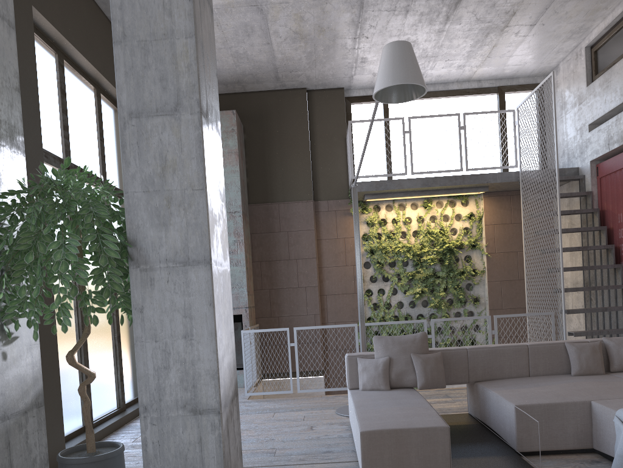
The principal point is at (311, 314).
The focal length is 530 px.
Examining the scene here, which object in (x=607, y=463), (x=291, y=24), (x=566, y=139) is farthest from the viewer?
(x=566, y=139)

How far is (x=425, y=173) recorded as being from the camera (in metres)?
8.68

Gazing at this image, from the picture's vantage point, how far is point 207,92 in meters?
2.74

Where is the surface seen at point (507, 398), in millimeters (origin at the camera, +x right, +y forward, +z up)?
(1685, 4597, -720)

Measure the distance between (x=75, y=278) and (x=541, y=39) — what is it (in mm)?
8330

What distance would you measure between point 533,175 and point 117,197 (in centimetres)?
694

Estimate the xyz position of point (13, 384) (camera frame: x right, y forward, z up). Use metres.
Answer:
(-1.59, 2.84, -0.37)

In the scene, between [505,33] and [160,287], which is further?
[505,33]

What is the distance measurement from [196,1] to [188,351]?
1.70m

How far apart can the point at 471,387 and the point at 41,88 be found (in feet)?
17.7

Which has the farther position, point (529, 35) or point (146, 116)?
point (529, 35)

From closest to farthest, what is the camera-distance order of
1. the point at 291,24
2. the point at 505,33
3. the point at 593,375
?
the point at 593,375 → the point at 291,24 → the point at 505,33

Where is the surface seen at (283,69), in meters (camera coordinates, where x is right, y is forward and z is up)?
(-0.46, 8.66, 3.96)

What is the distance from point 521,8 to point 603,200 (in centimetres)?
304

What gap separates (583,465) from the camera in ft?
13.4

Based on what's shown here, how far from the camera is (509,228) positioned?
9.48m

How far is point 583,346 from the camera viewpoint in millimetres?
5363

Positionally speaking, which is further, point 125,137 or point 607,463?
point 607,463

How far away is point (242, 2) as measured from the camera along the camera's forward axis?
6.65 metres

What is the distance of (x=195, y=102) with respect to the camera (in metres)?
2.56

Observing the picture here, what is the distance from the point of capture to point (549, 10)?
7280 mm

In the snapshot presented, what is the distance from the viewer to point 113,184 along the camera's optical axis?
717cm

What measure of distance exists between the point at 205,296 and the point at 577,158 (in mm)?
8138
